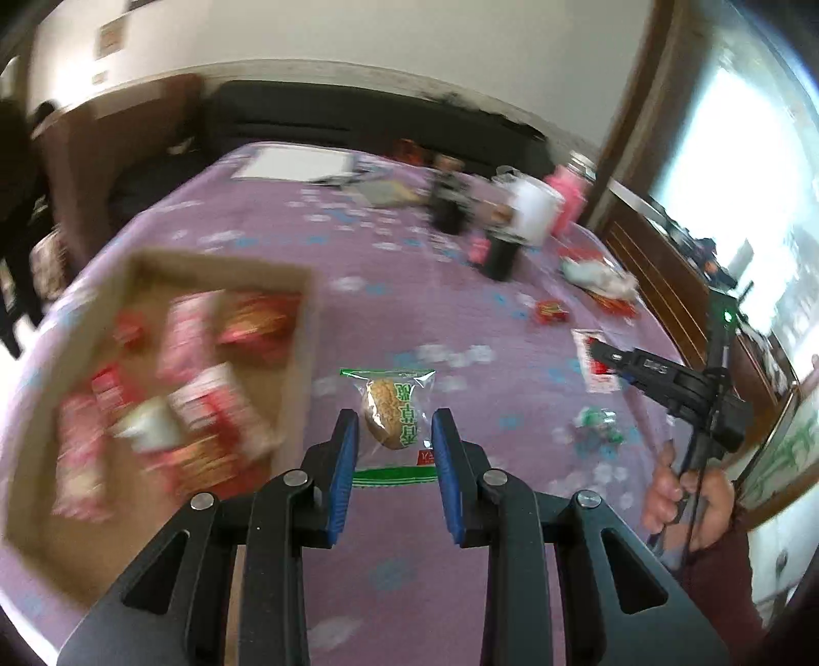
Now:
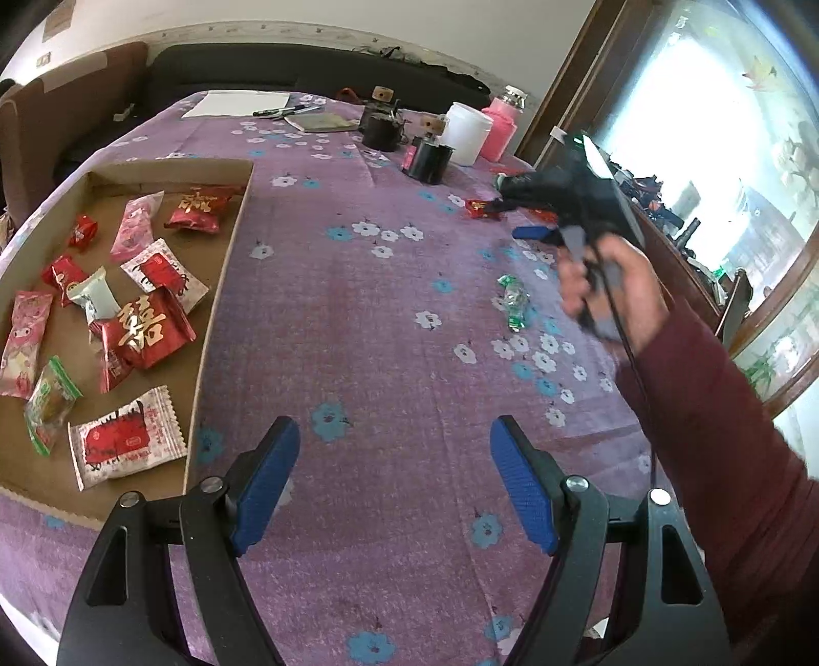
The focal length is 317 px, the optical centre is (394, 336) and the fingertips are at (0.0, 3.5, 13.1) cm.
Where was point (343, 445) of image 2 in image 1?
[399, 598]
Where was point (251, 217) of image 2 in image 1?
[314, 335]
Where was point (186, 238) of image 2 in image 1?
[244, 358]
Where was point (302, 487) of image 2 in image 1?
[357, 632]
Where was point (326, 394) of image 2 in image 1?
[388, 553]
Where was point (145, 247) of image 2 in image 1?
[200, 371]
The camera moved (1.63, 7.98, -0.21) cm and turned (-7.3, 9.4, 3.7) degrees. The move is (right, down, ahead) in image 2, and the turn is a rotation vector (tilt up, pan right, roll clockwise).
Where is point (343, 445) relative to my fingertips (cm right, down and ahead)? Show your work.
Match in image 1: (399, 598)
Lens distortion: too large to triangulate
Depth ~ 16.3 cm
Right of the camera ~ -2.7 cm
Down from the camera ~ 5.9 cm
Offset = (right, down, depth) - fingertips = (-2.7, 5.9, 16.3) - (0.0, 3.5, 13.1) = (-2.7, 2.4, 3.2) cm
Would closing now pinch that exact spot? no
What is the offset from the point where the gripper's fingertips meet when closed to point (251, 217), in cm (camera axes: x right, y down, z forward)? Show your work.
Match in image 1: (314, 335)
Lens distortion: too large to triangulate
Depth ~ 25.0 cm
Right of the camera ~ -12.9 cm
Down from the camera ~ -10.7 cm
Offset = (right, down, depth) - fingertips = (-12.9, -10.7, 25.0) - (0.0, 3.5, 13.1) = (-12.9, -14.2, 11.9) cm
Would closing now pinch that exact spot? no
